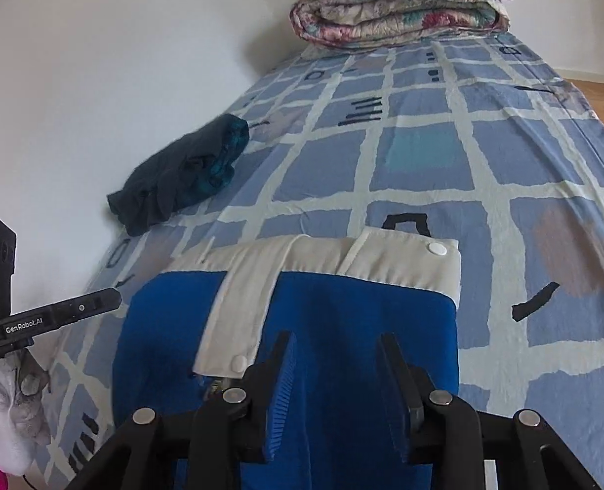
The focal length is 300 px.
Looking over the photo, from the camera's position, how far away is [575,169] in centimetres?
26.4

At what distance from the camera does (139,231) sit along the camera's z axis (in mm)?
573

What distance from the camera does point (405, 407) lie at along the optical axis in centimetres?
6.9

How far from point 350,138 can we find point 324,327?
1.219 feet

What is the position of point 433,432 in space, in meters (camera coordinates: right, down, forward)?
(0.033, 0.049, 0.062)

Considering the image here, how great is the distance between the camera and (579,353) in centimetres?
15.8

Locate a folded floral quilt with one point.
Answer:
(404, 0)

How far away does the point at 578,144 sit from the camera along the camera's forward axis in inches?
11.16

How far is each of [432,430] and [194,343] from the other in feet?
0.764

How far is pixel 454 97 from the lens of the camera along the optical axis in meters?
0.471

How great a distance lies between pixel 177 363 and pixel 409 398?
230 mm

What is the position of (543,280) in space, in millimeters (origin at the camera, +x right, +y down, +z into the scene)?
(223, 31, 214)

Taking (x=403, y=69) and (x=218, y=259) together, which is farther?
(x=403, y=69)

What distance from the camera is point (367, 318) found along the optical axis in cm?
21.0

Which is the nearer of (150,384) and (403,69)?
(150,384)

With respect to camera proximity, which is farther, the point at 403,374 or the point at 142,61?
the point at 142,61

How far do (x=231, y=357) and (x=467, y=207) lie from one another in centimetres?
29.0

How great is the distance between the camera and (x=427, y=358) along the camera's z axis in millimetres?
174
